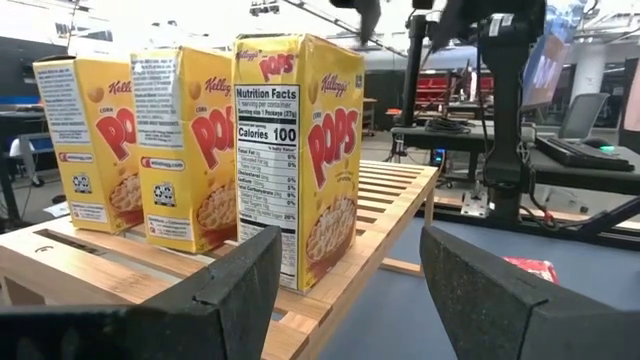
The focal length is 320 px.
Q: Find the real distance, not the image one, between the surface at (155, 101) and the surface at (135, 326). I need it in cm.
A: around 17.0cm
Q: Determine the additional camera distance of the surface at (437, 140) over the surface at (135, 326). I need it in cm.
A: around 108.4cm
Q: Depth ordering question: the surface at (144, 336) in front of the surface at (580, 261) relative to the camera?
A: yes
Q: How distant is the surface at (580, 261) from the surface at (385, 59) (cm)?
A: around 559.8cm
